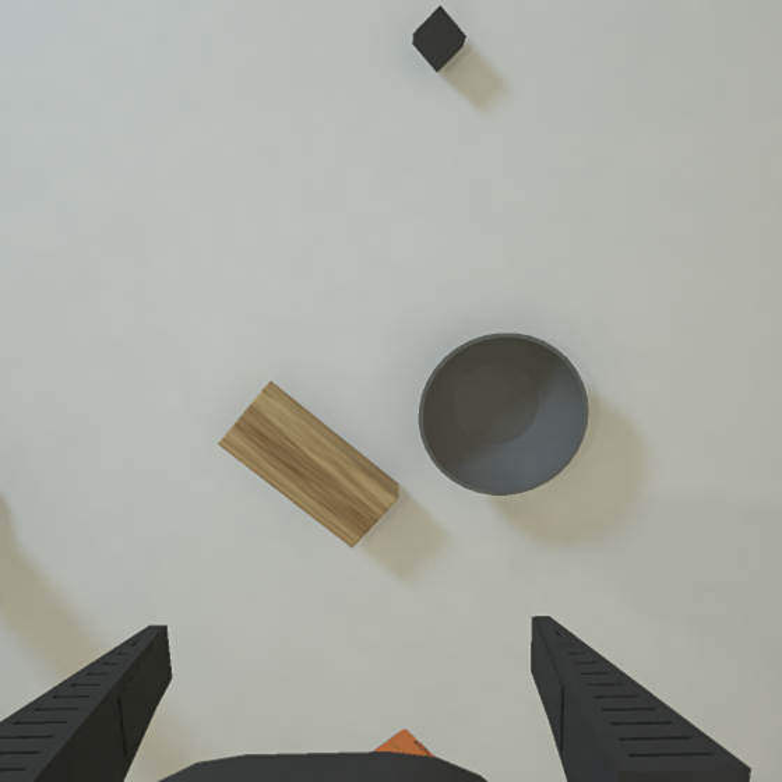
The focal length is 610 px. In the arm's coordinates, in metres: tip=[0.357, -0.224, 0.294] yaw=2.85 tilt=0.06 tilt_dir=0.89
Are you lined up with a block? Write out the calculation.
Block: at (310, 465)
Spot straight below the gripper: (383, 385)
Gap right in the image ≈ -0.053 m
Gap up in the image ≈ -0.050 m
Image right, in the arm's axes = (cos(yaw), sin(yaw)) = (cos(2.85), sin(2.85)) = (-0.958, 0.287)
Image up, in the arm's axes = (-sin(yaw), cos(yaw)) = (-0.287, -0.958)
Move = gap right × image right + gap up × image up = -0.053 × (-0.958, 0.287) + (-0.050) × (-0.287, -0.958) = (0.065, 0.033) m
New position = tip + move = (0.357, -0.224) + (0.065, 0.033) = (0.422, -0.191) m
Distance to move = √(0.065² + 0.033²) = 0.073 m
Lined up (within 0.02 m)? 0.073 ≥ 0.02, so no
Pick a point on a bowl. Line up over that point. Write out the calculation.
Bowl: at (503, 414)
Spot straight below the gripper: (383, 385)
Gap right in the image ≈ 0.089 m
Gap up in the image ≈ -0.021 m
Image right, in the arm's axes = (cos(yaw), sin(yaw)) = (cos(2.85), sin(2.85)) = (-0.958, 0.287)
Image up, in the arm's axes = (-sin(yaw), cos(yaw)) = (-0.287, -0.958)
Move = gap right × image right + gap up × image up = 0.089 × (-0.958, 0.287) + (-0.021) × (-0.287, -0.958) = (-0.079, 0.046) m
New position = tip + move = (0.357, -0.224) + (-0.079, 0.046) = (0.278, -0.178) m
Distance to move = √((-0.079)² + 0.046²) = 0.091 m
Lined up already (within 0.02 m)? 0.091 ≥ 0.02, so no
